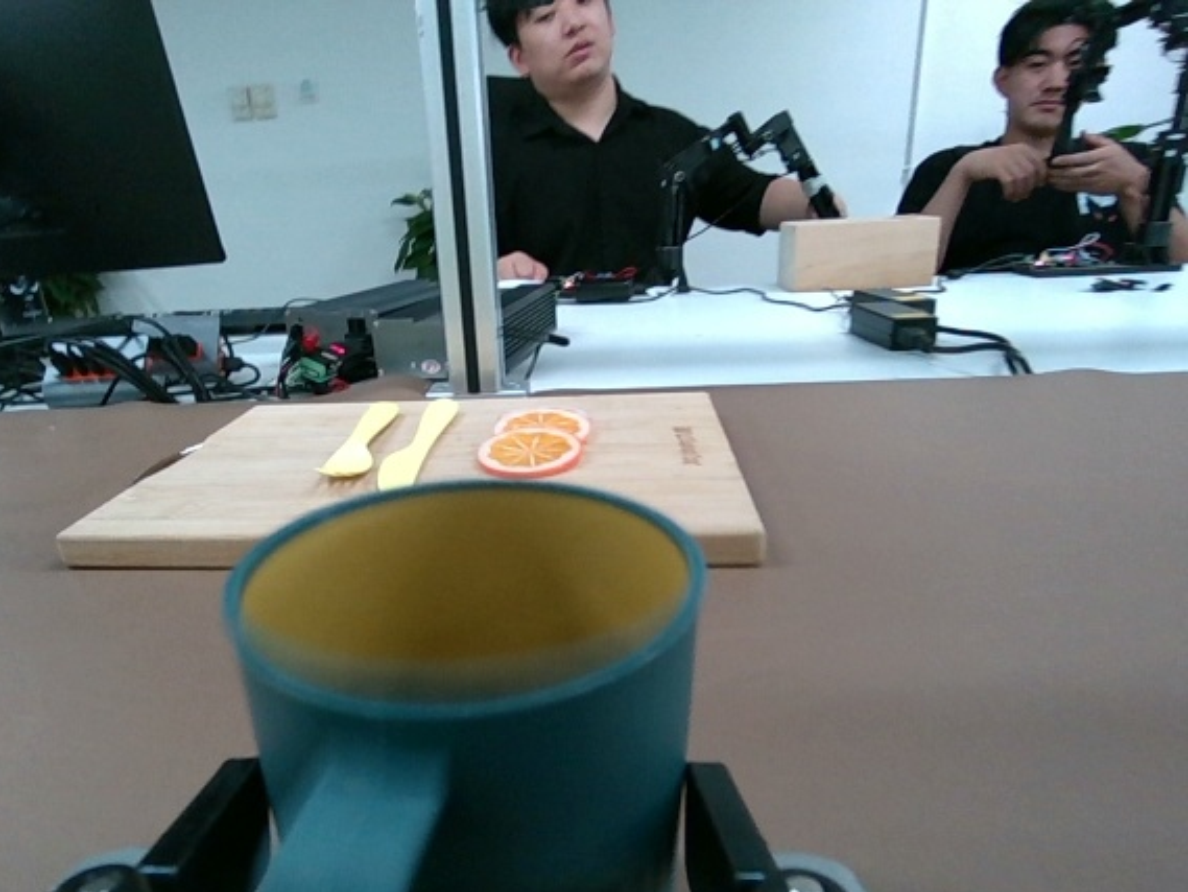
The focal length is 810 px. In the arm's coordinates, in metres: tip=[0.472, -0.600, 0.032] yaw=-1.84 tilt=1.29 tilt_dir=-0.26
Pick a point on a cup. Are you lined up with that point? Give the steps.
Cup: at (466, 652)
Where the gripper would land, going straight down: (475, 815)
Offset right in the picture ~ -0.001 m
Offset up in the picture ~ 0.023 m
Picture right, in the arm's axes = (cos(yaw), sin(yaw)) = (cos(-1.84), sin(-1.84)) = (-0.266, -0.964)
Picture up, in the arm's axes = (-sin(yaw), cos(yaw)) = (0.964, -0.266)
Move = offset right * picture right + offset up * picture up = -0.001 * (-0.266, -0.964) + 0.023 * (0.964, -0.266) = (0.022, -0.005) m
Goal = tip + move = (0.472, -0.600) + (0.022, -0.005) = (0.494, -0.605) m
Distance to move = sqrt(0.022**2 + (-0.005)**2) = 0.023 m
Lined up (within 0.02 m)? 0.023 >= 0.02, so no
